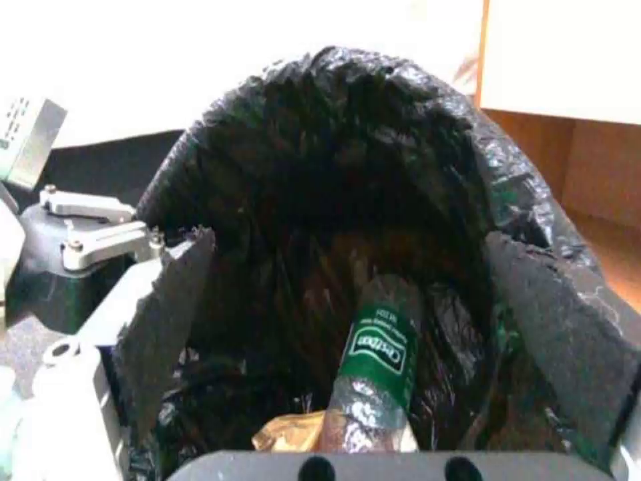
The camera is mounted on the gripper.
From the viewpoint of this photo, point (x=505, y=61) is 541 millimeters away.
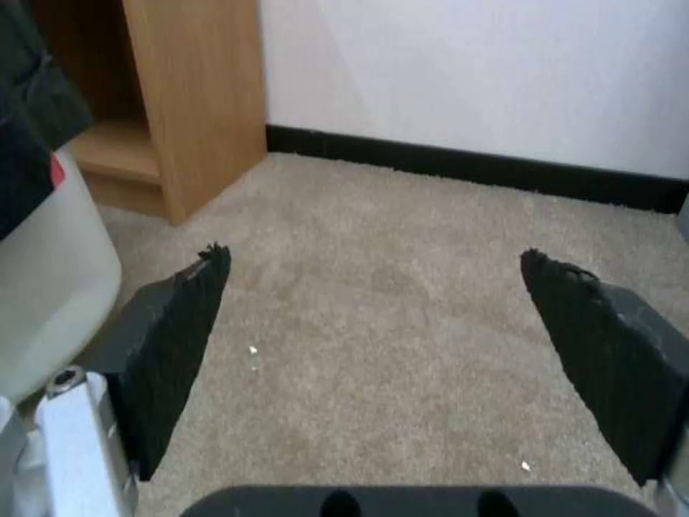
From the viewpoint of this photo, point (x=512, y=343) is 415 millimeters away.
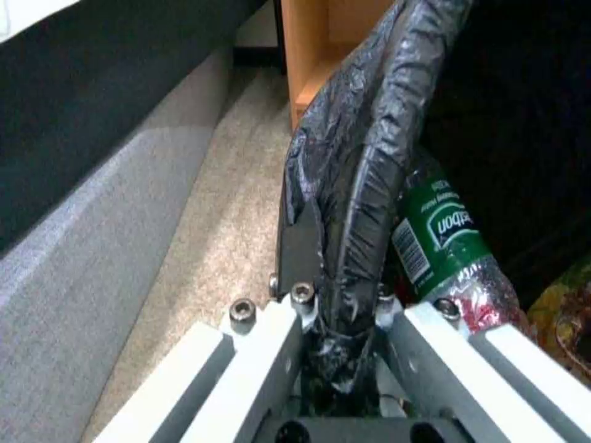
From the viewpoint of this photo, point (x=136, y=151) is 415 millimeters away.
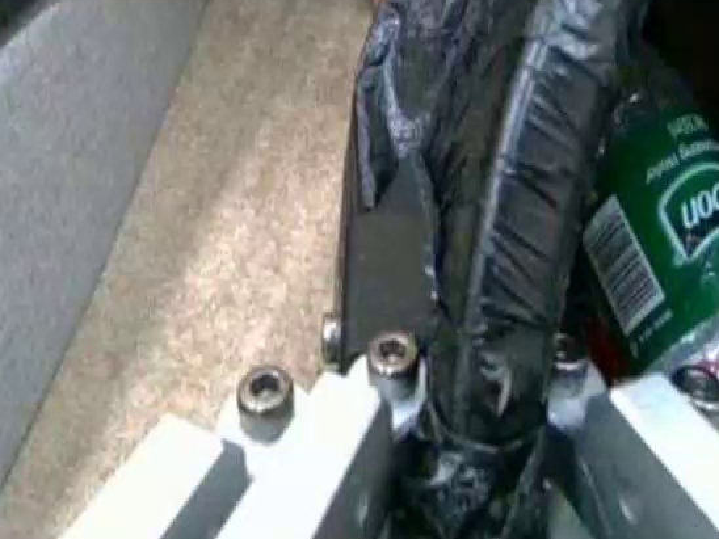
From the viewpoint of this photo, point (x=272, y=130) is 605 millimeters away.
